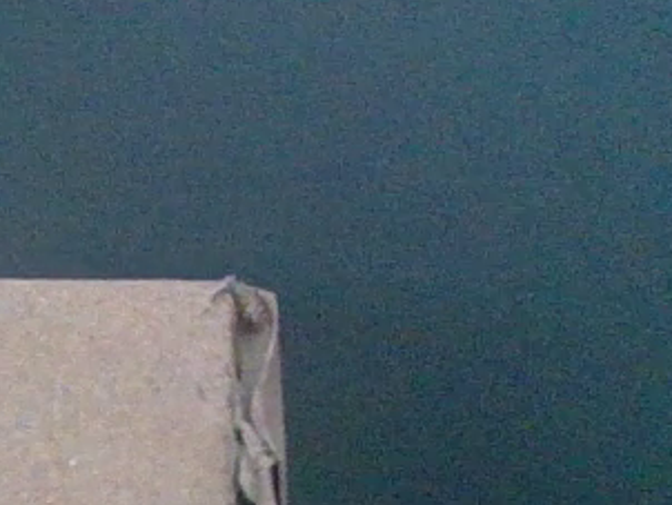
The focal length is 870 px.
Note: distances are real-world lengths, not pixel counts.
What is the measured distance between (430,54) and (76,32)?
0.280 feet

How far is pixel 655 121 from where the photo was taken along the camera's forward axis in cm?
18.5

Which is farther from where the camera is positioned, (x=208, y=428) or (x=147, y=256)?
(x=147, y=256)

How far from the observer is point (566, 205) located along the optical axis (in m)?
0.176

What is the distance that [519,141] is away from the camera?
7.30 inches

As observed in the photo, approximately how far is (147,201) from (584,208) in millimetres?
87

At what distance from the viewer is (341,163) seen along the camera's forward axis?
0.608 ft

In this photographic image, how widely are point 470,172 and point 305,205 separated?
0.033 metres

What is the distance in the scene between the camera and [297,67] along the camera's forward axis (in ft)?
0.661

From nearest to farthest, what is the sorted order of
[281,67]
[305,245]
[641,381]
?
[641,381]
[305,245]
[281,67]

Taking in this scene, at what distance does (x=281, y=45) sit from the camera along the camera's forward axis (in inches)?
8.10

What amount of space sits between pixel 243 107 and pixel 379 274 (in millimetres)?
53

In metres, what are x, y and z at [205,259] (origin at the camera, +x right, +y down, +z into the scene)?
(-0.026, 0.001, 0.175)

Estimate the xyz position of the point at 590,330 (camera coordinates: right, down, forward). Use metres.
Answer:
(0.044, 0.014, 0.161)

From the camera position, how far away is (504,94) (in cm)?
19.2

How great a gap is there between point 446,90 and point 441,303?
0.172 ft

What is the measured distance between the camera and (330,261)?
0.172 metres

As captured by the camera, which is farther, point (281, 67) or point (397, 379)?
point (281, 67)

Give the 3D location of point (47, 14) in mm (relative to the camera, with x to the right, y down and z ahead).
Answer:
(-72, -60, 219)

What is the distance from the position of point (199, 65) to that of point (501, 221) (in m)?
0.079

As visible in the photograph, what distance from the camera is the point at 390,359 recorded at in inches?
6.29

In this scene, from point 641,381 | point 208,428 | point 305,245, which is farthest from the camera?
point 305,245

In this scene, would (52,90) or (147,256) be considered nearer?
(147,256)
